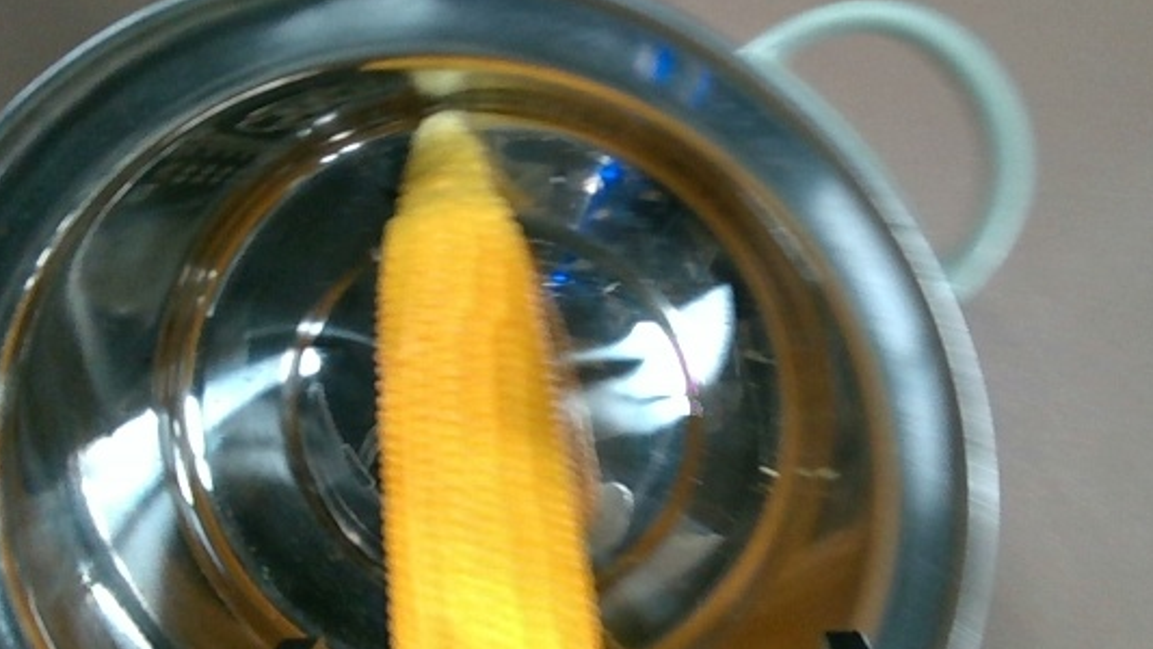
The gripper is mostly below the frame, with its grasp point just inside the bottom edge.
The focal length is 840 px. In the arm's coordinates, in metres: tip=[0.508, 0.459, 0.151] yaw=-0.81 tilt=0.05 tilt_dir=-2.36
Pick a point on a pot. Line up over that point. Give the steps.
Pot: pixel (935, 425)
Where the gripper would land: (589, 525)
Error right in the image ≈ 0.078 m
Error up in the image ≈ 0.037 m
Image right, in the arm's axes = (cos(yaw), sin(yaw)) = (cos(-0.81), sin(-0.81)) = (0.689, -0.724)
Image up, in the arm's axes = (-sin(yaw), cos(yaw)) = (0.724, 0.689)
Move = error right · image right + error up · image up = 0.078 · (0.689, -0.724) + 0.037 · (0.724, 0.689) = (0.081, -0.031) m
New position = tip + move = (0.508, 0.459) + (0.081, -0.031) = (0.589, 0.428) m
Length of the move = √(0.081² + (-0.031)²) = 0.087 m
Lined up before moving (within 0.02 m)? 0.087 ≥ 0.02, so no
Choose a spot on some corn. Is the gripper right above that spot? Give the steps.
Corn: pixel (474, 468)
Where the gripper would land: (589, 525)
Error right in the image ≈ -0.029 m
Error up in the image ≈ 0.019 m
Image right, in the arm's axes = (cos(yaw), sin(yaw)) = (cos(-0.81), sin(-0.81)) = (0.689, -0.724)
Image up, in the arm's axes = (-sin(yaw), cos(yaw)) = (0.724, 0.689)
Move = error right · image right + error up · image up = -0.029 · (0.689, -0.724) + 0.019 · (0.724, 0.689) = (-0.006, 0.034) m
New position = tip + move = (0.508, 0.459) + (-0.006, 0.034) = (0.502, 0.493) m
Length of the move = √((-0.006)² + 0.034²) = 0.035 m
Lined up (within 0.02 m)? 0.035 ≥ 0.02, so no
